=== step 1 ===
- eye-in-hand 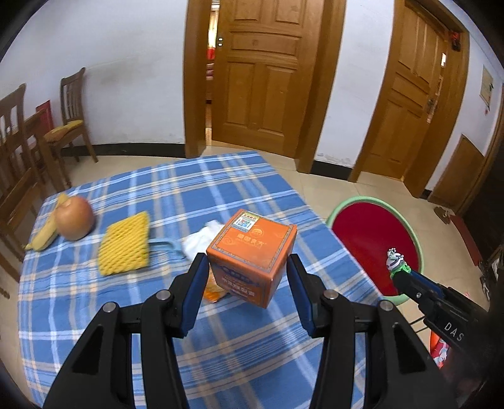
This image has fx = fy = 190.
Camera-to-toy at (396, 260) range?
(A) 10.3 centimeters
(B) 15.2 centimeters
(B)
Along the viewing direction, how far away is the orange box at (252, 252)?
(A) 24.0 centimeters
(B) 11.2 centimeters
(B)
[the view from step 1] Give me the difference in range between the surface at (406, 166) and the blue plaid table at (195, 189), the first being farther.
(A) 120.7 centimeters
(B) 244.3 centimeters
(A)
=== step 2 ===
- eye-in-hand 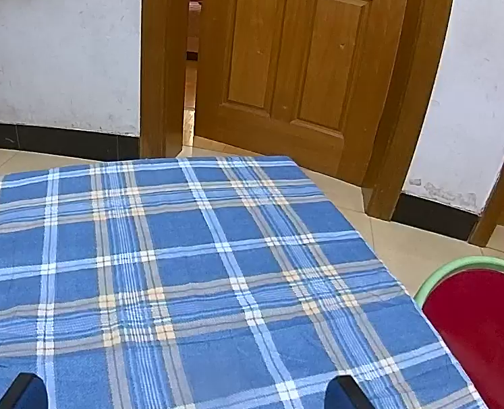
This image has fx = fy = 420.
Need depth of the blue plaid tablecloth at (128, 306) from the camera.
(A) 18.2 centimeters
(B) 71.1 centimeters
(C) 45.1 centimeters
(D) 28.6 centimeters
(D)
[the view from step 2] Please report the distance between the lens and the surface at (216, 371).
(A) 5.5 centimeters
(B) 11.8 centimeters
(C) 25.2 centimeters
(C)
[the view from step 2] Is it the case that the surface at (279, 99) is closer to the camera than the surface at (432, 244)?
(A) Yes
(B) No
(B)
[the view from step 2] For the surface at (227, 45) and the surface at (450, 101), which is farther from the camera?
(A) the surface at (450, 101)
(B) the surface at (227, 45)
(B)
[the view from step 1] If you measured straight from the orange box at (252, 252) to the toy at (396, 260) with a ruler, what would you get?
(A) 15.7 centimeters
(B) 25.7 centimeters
(A)
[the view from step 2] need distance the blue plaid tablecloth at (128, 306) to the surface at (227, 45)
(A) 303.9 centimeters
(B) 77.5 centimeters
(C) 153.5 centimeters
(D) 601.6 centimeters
(C)
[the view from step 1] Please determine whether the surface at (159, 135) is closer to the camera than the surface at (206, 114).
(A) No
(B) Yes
(B)
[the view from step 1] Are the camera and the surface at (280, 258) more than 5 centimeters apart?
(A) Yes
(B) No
(A)
